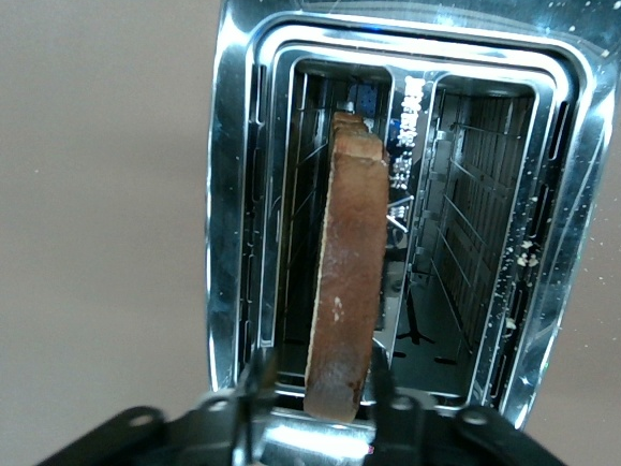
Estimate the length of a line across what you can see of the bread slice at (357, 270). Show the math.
Actual size ≈ 1.9 cm
Opposite edges: (318, 266), (381, 273)
Size in the image = √((381 - 318)² + (273 - 266)²) = 63 px
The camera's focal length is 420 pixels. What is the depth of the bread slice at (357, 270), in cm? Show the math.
Distance from the camera = focal length × actual size / size in the image = 420 × 1.9 / 63 = 12.7 cm
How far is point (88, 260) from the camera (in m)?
0.377
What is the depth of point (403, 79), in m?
0.147
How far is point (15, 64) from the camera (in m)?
0.334
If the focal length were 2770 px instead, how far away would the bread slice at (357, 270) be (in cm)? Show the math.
Distance from the camera = focal length × actual size / size in the image = 2770 × 1.9 / 63 = 83.5 cm
